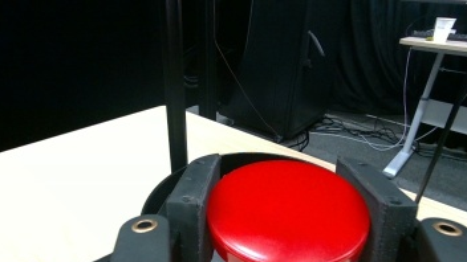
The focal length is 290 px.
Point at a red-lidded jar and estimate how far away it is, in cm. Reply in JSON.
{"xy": [288, 215], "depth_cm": 7.5}
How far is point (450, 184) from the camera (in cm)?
159.1
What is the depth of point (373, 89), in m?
1.988
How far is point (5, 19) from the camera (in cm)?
91.6
